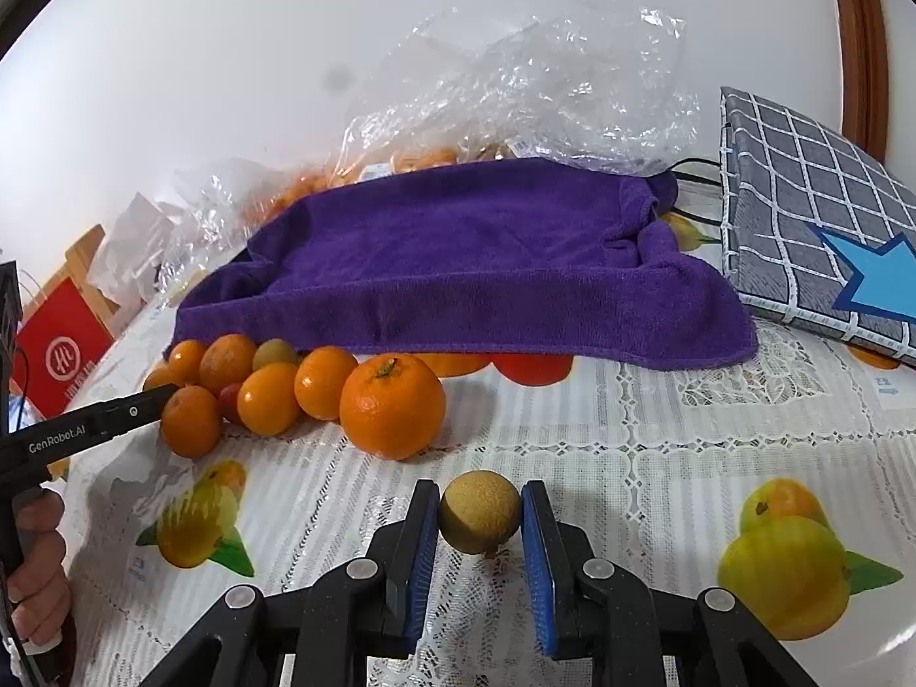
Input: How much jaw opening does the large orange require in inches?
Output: 1.6
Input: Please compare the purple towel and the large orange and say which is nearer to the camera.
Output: large orange
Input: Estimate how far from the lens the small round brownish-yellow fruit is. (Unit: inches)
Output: 4.2
